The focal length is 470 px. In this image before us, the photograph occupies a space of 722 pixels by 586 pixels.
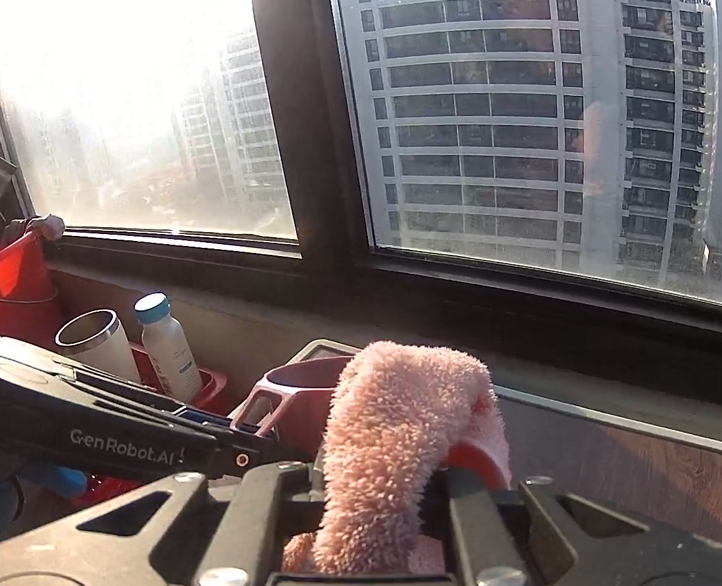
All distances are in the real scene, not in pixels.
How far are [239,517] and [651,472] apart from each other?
304mm

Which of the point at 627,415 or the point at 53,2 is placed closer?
the point at 627,415

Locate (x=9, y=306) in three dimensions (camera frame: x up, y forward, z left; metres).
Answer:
(-0.008, 0.747, 0.701)

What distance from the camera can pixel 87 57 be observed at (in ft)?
2.14

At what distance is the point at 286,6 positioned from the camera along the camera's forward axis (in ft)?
1.29

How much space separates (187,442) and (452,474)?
9.3cm

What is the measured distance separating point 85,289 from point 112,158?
26.7 cm

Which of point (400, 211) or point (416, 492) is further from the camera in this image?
point (400, 211)

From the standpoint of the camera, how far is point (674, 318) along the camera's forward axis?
1.108 feet

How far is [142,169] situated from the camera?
69.9 cm

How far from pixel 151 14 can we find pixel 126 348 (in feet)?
1.55

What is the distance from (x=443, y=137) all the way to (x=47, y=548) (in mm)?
438

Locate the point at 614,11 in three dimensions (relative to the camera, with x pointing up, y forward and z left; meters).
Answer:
(0.234, 0.289, -0.200)

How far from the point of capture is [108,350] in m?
0.51

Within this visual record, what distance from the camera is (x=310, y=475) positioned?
10.0 centimetres

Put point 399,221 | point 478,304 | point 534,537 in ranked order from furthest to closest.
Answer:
point 399,221 > point 478,304 > point 534,537

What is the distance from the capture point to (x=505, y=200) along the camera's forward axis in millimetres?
427

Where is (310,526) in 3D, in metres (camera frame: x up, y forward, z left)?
(-0.048, 0.089, 0.011)

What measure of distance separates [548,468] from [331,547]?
0.26 m

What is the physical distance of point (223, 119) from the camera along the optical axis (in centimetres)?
56.5

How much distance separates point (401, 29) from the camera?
390 millimetres

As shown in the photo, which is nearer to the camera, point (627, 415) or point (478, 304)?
point (627, 415)

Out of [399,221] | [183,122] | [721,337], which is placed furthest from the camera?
[183,122]
